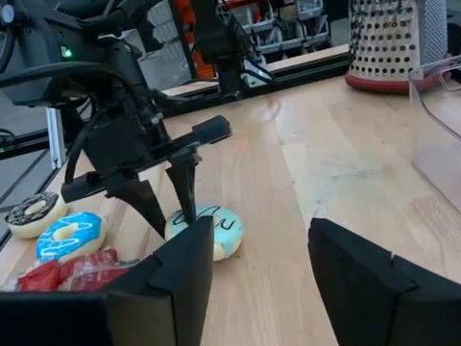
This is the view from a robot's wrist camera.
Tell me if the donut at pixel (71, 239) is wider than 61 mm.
yep

